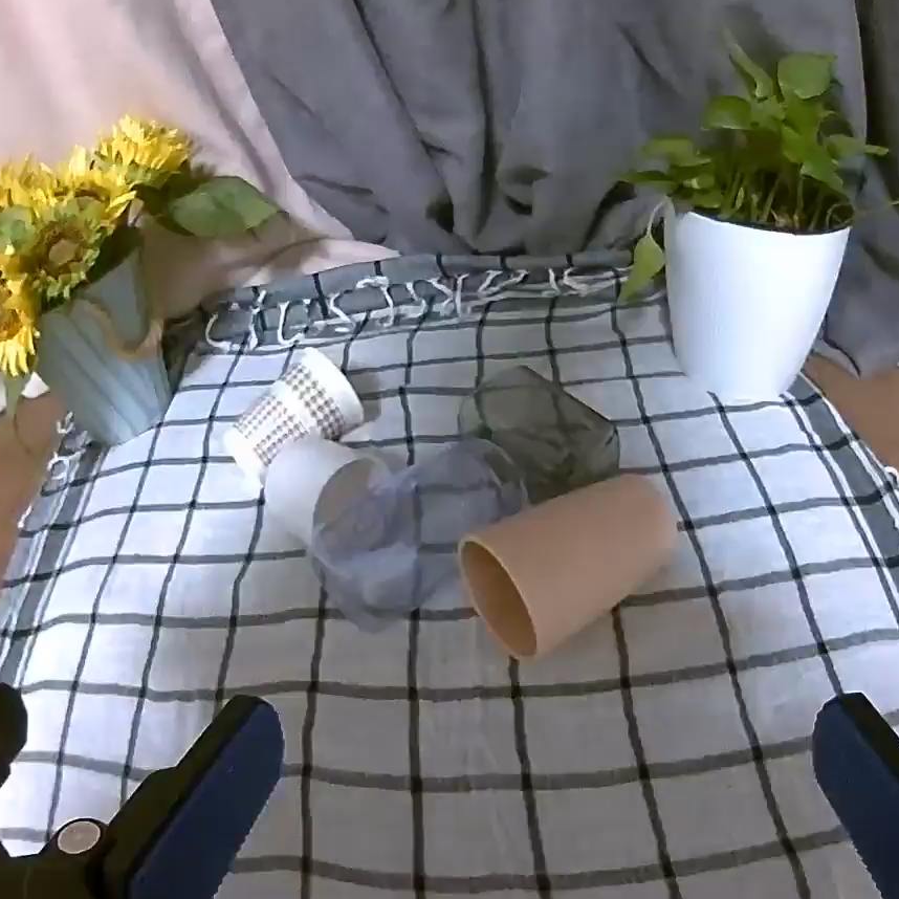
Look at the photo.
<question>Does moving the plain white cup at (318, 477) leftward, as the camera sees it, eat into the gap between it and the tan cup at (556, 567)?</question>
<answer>no</answer>
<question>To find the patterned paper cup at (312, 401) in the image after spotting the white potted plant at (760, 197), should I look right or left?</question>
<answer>left</answer>
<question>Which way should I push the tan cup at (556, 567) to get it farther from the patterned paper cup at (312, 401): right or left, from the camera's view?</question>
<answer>right</answer>
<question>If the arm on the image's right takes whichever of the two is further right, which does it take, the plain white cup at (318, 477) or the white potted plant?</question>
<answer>the white potted plant</answer>
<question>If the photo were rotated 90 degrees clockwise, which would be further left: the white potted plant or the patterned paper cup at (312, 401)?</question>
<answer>the patterned paper cup</answer>
